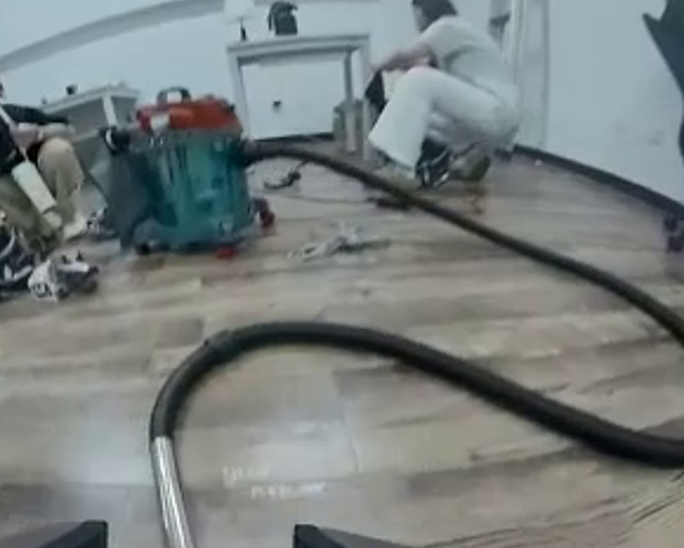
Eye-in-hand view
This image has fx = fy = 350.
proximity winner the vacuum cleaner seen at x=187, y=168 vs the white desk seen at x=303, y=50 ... the vacuum cleaner
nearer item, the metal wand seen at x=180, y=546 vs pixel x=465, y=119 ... the metal wand seen at x=180, y=546
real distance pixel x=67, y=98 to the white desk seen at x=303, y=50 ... 172.0 centimetres
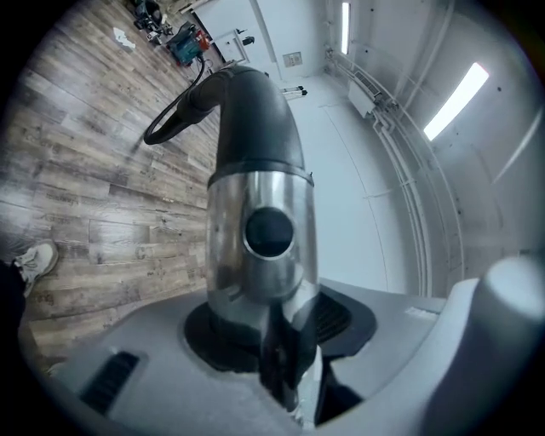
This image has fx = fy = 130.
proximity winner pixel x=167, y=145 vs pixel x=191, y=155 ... pixel x=167, y=145
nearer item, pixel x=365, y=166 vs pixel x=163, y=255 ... pixel x=163, y=255
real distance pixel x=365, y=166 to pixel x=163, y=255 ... 322.4 centimetres
